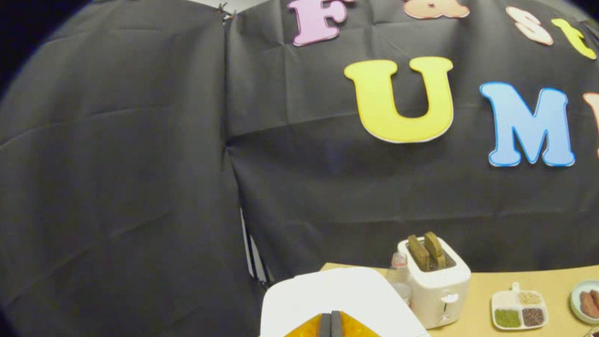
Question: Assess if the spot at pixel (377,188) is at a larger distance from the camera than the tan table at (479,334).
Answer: yes

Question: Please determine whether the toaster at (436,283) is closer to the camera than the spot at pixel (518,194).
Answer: yes

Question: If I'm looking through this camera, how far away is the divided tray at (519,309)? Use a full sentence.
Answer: The depth of the divided tray at (519,309) is 299 mm.

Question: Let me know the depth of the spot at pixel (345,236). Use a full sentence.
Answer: The estimated depth of the spot at pixel (345,236) from the camera is 857 mm.

